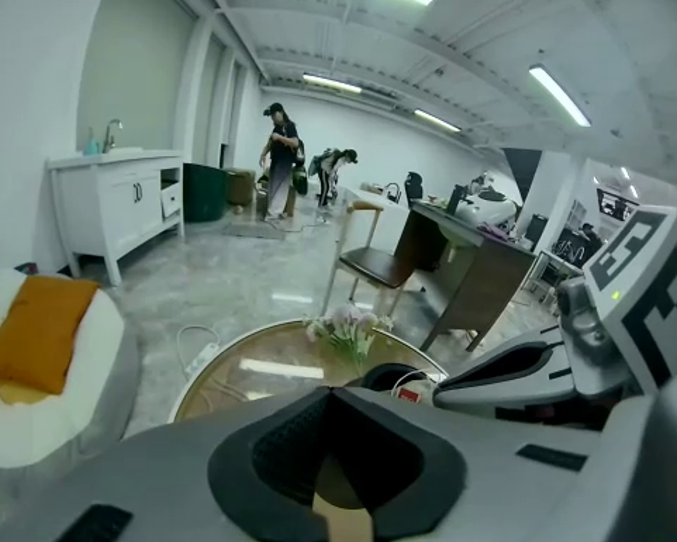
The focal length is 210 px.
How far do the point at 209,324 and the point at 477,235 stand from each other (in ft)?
4.551

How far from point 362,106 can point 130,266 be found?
16.915 ft

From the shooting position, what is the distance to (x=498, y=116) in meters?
2.991

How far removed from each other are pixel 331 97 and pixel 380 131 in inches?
53.26

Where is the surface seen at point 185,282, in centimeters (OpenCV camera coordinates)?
(-99.3, 6.6, 118.6)

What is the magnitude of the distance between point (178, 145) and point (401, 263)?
2854 mm

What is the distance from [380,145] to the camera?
463.7 cm

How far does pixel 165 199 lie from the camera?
1.348m

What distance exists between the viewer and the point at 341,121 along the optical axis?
433.7 centimetres

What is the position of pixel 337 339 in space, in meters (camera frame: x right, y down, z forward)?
(-0.002, 0.152, 0.451)

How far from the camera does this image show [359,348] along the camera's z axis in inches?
17.56

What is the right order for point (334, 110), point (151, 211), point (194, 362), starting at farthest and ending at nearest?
point (334, 110), point (151, 211), point (194, 362)

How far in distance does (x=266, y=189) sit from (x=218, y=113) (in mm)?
1570

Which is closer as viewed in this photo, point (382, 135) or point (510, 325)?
point (510, 325)

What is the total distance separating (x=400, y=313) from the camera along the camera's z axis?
1.517 metres

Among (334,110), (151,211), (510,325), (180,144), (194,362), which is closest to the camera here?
(194,362)

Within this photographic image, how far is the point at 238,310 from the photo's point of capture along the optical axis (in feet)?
3.653

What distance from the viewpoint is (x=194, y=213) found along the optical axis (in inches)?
80.43

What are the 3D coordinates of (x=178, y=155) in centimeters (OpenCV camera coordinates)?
(-131.4, -97.8, 138.0)

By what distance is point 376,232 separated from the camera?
107.61 inches

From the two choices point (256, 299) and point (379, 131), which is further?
point (379, 131)

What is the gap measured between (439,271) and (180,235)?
7.751 ft

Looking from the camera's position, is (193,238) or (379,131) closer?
(193,238)
